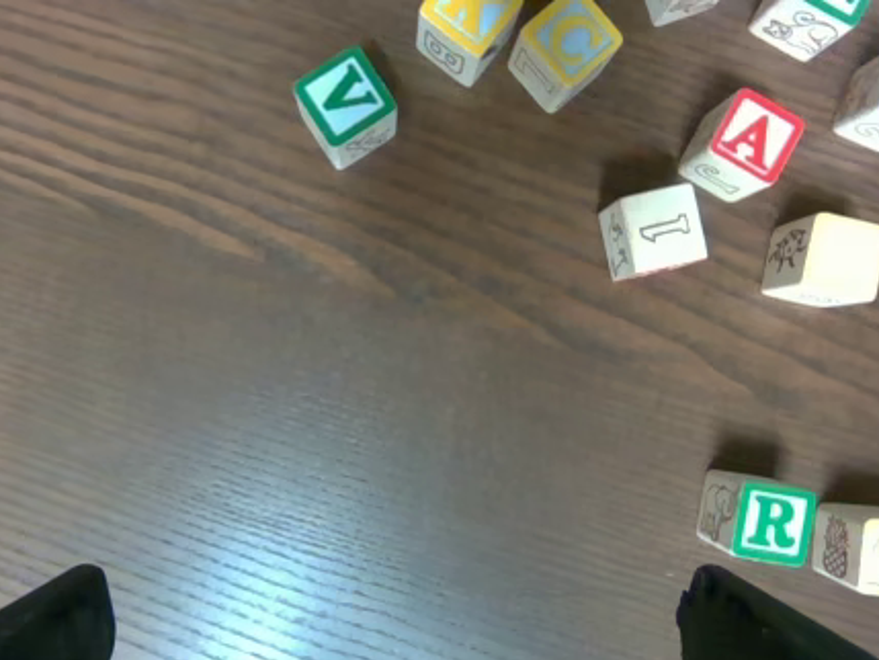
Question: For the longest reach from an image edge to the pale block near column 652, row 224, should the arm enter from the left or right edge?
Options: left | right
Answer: left

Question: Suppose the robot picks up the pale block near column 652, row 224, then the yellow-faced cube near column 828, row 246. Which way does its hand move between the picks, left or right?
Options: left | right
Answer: right

